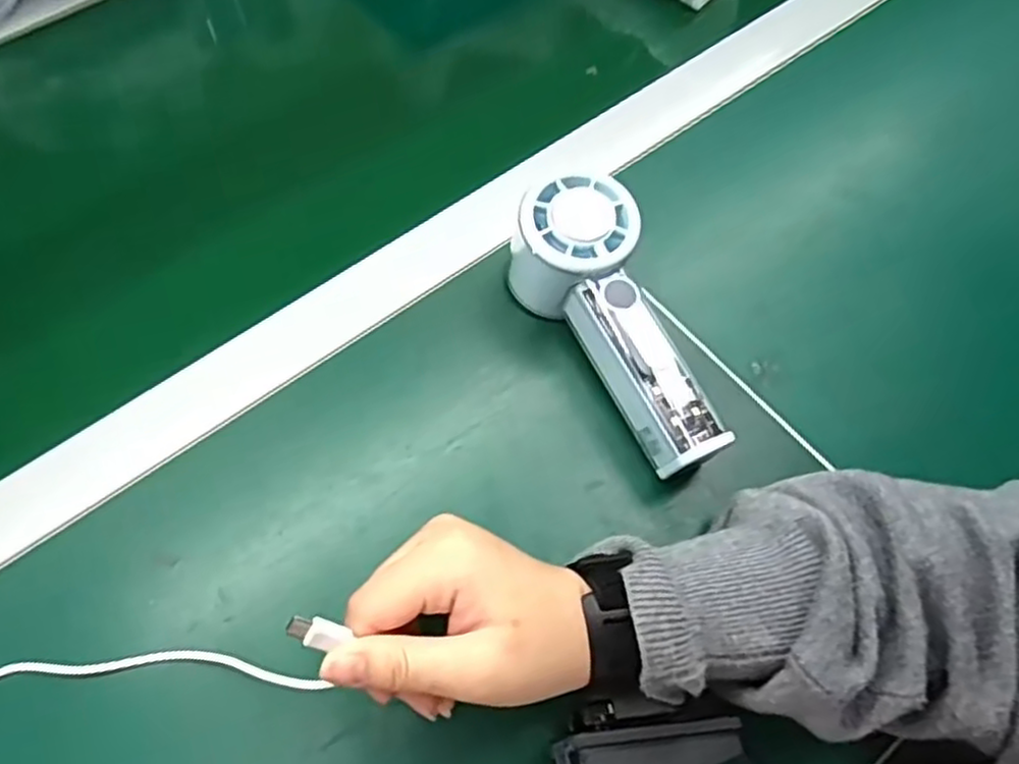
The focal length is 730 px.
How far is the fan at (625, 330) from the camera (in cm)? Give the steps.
Edges: (545, 181), (671, 479)
True span ≈ 15.9 cm
Span in the image = √((671 - 545)² + (479 - 181)²) = 324 px
Depth = focal length · true span / span in the image = 730 · 15.9 / 324 = 35.8 cm
